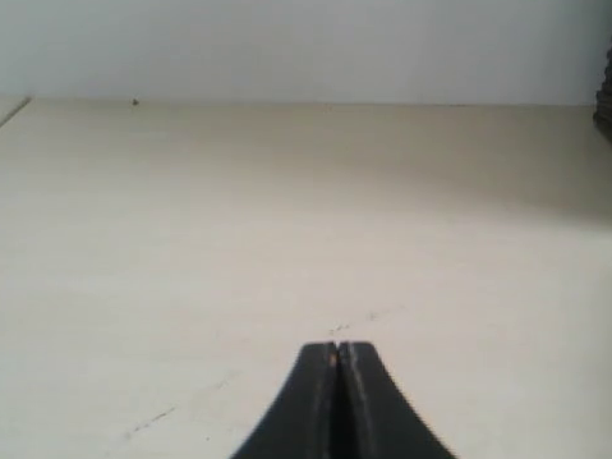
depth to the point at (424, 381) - 13.9 in.
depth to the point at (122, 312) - 16.2 in.
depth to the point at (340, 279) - 17.0 in.
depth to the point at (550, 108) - 26.1 in.
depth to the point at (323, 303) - 16.2 in.
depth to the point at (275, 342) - 15.1 in.
